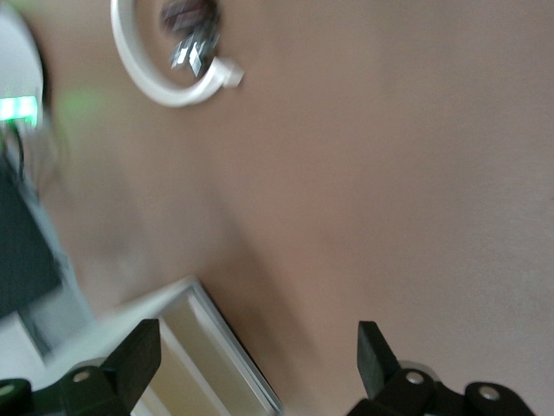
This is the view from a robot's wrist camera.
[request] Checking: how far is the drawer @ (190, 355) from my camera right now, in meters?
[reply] I'd estimate 0.496 m.
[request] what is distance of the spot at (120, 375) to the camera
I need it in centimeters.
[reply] Around 11.4 cm.
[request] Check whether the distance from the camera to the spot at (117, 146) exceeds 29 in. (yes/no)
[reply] No.
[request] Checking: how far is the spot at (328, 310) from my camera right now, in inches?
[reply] It's about 16.7 in away.
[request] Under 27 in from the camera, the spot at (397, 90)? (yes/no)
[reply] Yes.
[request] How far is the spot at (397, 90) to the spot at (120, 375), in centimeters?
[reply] Around 28.1 cm, point to point.
